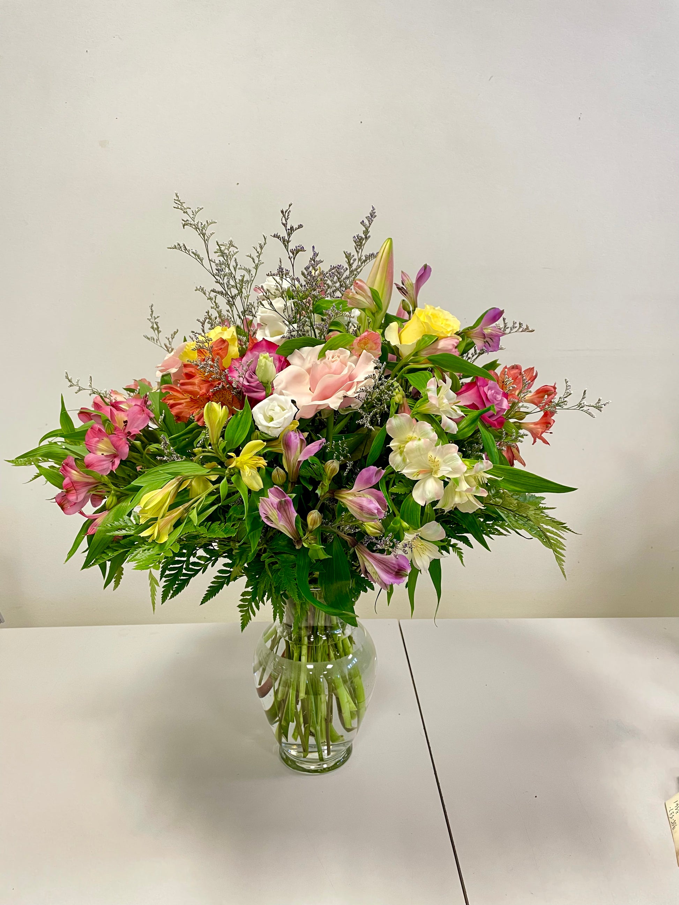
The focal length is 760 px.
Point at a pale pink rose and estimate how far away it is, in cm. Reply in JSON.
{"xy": [324, 378], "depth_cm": 61.4}
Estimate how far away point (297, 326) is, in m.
0.680
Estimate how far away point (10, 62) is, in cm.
107.7
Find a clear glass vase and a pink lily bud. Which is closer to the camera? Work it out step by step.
Clear glass vase: pixel (314, 686), depth ≈ 78.5 cm
Pink lily bud: pixel (383, 273), depth ≈ 70.2 cm
Comparison: 70.2 < 78.5
Closer to the camera: pink lily bud
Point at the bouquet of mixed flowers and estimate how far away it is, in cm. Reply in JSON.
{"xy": [307, 437], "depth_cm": 67.9}
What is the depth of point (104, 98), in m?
1.086
